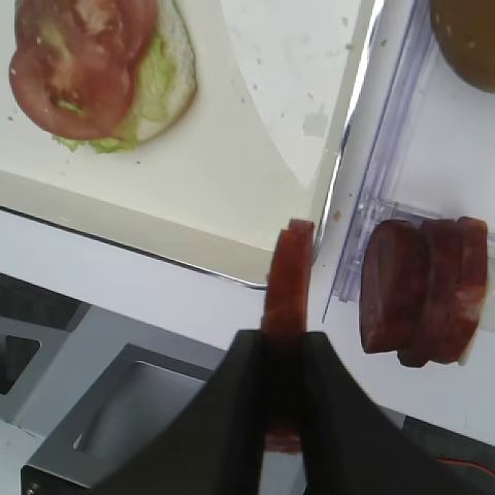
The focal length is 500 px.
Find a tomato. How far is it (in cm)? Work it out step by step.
Pixel: (81, 48)
Edges: (10, 70), (135, 70)
Apparent span = 135 − 10 = 125 px
Actual span ≈ 5.9 cm
Depth = focal length × actual span / apparent span = 500 × 5.9 / 125 = 23.6 cm
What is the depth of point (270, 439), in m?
0.110
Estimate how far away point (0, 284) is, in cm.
48.9
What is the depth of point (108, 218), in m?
0.265
